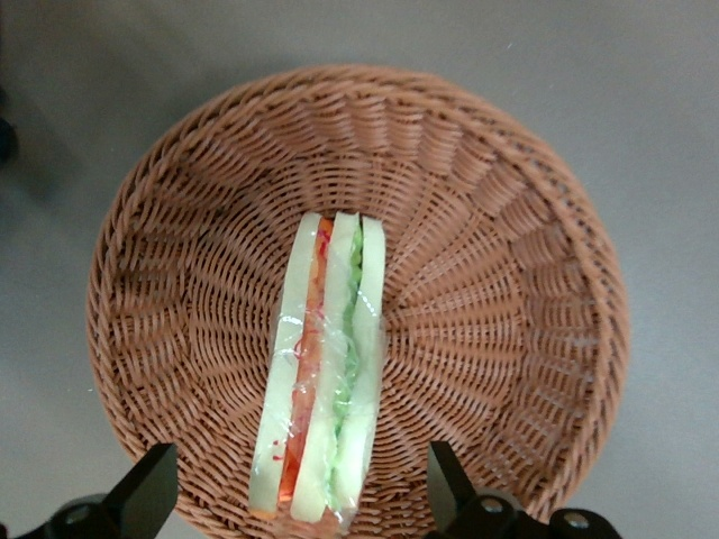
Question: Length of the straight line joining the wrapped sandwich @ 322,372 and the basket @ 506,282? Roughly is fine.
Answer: 0.13 m

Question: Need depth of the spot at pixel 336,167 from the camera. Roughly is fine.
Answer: 0.26 m

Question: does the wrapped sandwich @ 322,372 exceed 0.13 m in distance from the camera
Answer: yes

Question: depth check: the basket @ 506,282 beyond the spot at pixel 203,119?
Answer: yes

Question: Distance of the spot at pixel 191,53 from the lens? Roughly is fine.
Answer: 0.27 m

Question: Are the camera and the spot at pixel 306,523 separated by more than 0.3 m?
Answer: no

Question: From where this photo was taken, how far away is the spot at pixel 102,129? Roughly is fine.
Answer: 0.28 m

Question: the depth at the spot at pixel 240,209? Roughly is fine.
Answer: 0.27 m

